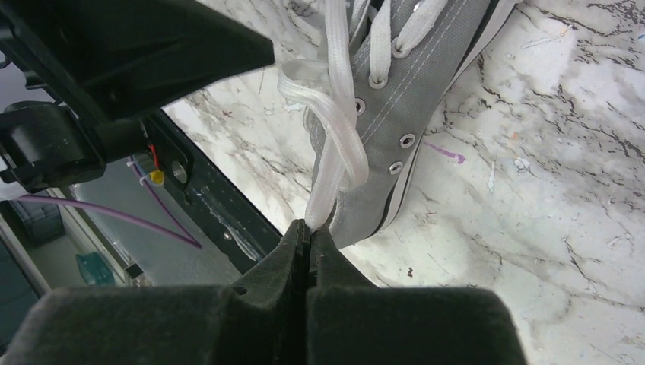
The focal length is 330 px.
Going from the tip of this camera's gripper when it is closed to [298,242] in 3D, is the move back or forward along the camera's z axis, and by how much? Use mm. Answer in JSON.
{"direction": "back", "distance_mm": 38}

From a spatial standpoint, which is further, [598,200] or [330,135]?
[598,200]

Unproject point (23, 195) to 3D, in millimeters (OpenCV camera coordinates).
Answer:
(-312, 11, 339)

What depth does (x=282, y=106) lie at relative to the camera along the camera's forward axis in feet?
0.887

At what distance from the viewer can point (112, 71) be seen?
0.128 metres

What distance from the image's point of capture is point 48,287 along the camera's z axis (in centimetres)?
168.1

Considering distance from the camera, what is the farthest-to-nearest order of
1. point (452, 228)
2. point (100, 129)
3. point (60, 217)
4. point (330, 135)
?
point (60, 217)
point (100, 129)
point (452, 228)
point (330, 135)

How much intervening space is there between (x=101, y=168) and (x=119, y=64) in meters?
0.311

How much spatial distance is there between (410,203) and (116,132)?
0.355 metres

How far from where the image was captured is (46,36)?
0.109 meters

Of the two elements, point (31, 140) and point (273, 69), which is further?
point (31, 140)

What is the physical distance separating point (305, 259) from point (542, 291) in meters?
0.180

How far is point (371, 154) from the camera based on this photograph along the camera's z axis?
167 millimetres

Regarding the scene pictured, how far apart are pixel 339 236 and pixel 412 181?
2.56 inches

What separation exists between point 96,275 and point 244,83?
203.5 cm

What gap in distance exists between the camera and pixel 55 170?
0.335 metres

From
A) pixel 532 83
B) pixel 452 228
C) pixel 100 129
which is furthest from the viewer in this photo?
pixel 100 129

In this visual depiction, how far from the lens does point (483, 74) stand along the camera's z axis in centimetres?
17.2

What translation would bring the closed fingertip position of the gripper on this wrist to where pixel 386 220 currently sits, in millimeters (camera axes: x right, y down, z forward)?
(47, 6, 75)

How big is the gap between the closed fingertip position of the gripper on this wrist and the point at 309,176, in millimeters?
140

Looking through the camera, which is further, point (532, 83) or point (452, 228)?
point (452, 228)

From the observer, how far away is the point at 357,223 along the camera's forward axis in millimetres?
201

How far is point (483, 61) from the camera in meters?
0.170

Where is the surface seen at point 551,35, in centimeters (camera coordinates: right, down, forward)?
(10.4, -6.8, 14.9)

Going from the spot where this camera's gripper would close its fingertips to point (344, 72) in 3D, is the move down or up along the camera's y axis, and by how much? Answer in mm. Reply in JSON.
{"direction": "up", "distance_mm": 66}

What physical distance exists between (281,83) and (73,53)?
78 mm

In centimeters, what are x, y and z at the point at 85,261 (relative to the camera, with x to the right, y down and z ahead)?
(-135.2, 43.9, 184.8)
